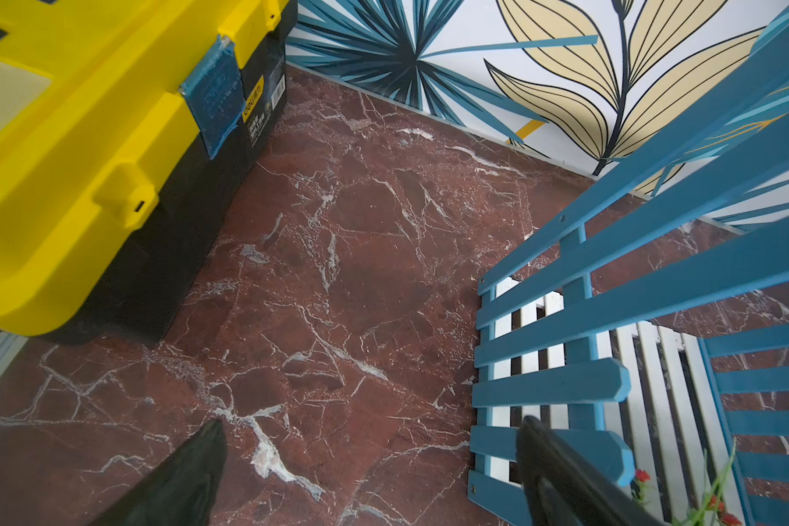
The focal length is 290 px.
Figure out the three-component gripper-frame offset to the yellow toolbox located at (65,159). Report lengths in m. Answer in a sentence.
That's 0.145 m to the left, 0.066 m up and 0.083 m forward.
